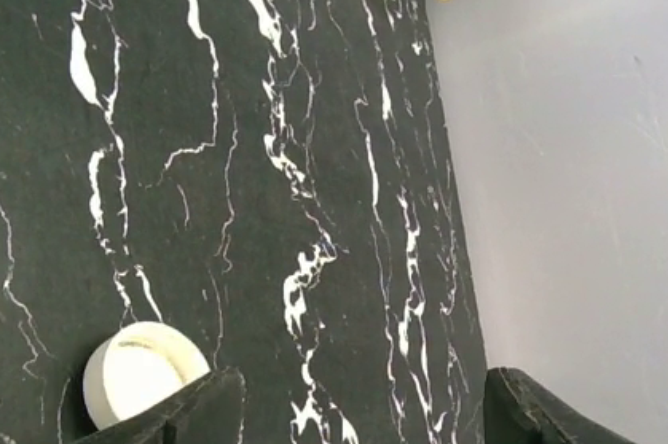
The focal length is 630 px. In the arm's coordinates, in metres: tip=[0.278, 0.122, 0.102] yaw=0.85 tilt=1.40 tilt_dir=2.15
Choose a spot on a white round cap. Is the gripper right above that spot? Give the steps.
White round cap: pixel (149, 362)
Going straight down, the gripper lands at: (113, 418)
Gap right in the image ≈ 0.010 m
Gap up in the image ≈ 0.021 m
Image right, in the arm's axes = (cos(yaw), sin(yaw)) = (cos(0.85), sin(0.85)) = (0.660, 0.751)
Image up, in the arm's axes = (-sin(yaw), cos(yaw)) = (-0.751, 0.660)
Move = gap right * image right + gap up * image up = 0.010 * (0.660, 0.751) + 0.021 * (-0.751, 0.660) = (-0.009, 0.021) m
New position = tip + move = (0.278, 0.122) + (-0.009, 0.021) = (0.269, 0.143) m
Length of the move = sqrt((-0.009)^2 + 0.021^2) = 0.023 m
Lined up (within 0.02 m)? 0.023 >= 0.02, so no
